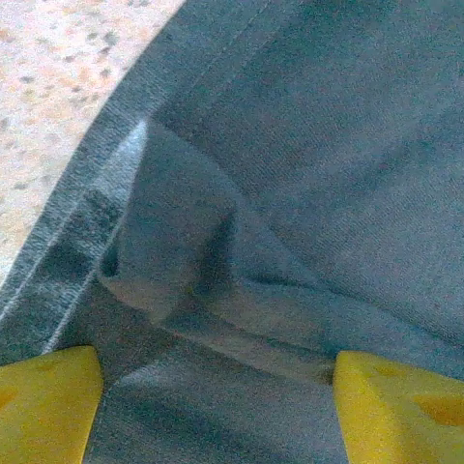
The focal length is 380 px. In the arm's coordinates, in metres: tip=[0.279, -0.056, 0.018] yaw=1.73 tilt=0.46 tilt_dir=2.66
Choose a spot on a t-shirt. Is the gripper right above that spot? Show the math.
T-shirt: at (335, 144)
Where the gripper would land: (204, 355)
Offset right in the image ≈ 0.036 m
Offset up in the image ≈ 0.056 m
Image right, in the arm's axes = (cos(yaw), sin(yaw)) = (cos(1.73), sin(1.73)) = (-0.159, 0.987)
Image up, in the arm's axes = (-sin(yaw), cos(yaw)) = (-0.987, -0.159)
Move = offset right × image right + offset up × image up = 0.036 × (-0.159, 0.987) + 0.056 × (-0.987, -0.159) = (-0.061, 0.027) m
Target = tip + move = (0.279, -0.056) + (-0.061, 0.027) = (0.218, -0.029) m
Length of the move = √((-0.061)² + 0.027²) = 0.067 m
Lined up (within 0.02 m)? 0.067 ≥ 0.02, so no
